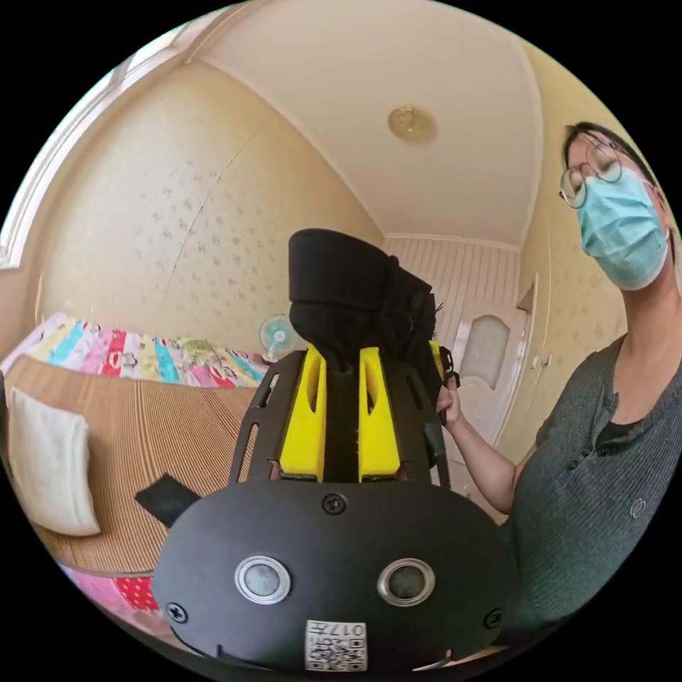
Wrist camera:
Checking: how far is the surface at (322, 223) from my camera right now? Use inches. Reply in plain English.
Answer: The range from the camera to the surface at (322, 223) is 84.4 inches.
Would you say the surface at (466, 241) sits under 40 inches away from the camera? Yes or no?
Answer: No.
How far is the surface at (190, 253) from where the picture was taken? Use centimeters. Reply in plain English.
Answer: The surface at (190, 253) has a depth from the camera of 123.1 centimeters.
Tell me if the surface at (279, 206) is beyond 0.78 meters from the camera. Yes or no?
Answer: Yes.
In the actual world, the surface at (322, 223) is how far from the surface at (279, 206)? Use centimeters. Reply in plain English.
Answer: The distance from the surface at (322, 223) to the surface at (279, 206) is 62.4 centimeters.
